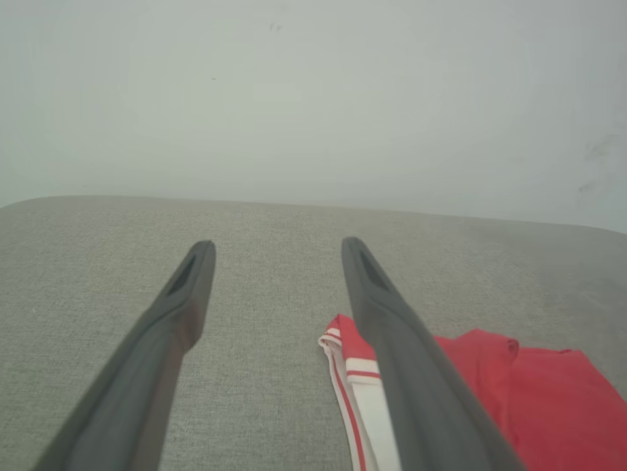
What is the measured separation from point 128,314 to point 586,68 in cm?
89.6

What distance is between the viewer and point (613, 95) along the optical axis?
2.213 ft

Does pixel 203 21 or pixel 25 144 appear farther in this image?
pixel 25 144

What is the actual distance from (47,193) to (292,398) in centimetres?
74.5

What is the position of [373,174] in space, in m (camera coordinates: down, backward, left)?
(-0.134, -0.704, -0.130)

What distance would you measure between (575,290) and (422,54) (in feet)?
1.523

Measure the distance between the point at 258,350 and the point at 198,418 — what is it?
6.5 centimetres

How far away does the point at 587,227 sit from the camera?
1.981 feet

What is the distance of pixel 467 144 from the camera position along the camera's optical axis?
69.6 centimetres

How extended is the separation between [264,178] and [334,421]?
0.538 metres

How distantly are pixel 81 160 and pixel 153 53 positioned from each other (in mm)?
275

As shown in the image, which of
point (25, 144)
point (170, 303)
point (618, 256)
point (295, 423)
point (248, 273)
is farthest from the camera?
point (25, 144)

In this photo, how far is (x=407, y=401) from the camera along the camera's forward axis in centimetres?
6.2

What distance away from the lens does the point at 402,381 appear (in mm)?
65

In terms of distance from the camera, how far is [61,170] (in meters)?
0.633

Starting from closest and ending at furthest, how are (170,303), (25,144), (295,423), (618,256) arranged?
(170,303) < (295,423) < (618,256) < (25,144)

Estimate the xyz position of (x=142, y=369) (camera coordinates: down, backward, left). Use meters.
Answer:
(0.027, -0.062, 0.034)

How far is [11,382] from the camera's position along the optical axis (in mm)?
209

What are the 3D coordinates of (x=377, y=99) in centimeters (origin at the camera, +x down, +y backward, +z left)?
(-26.7, -62.5, -12.5)

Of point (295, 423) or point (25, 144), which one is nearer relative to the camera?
point (295, 423)

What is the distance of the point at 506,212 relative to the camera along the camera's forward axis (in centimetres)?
79.5

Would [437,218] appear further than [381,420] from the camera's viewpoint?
Yes

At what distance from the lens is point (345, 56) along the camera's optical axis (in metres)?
0.580
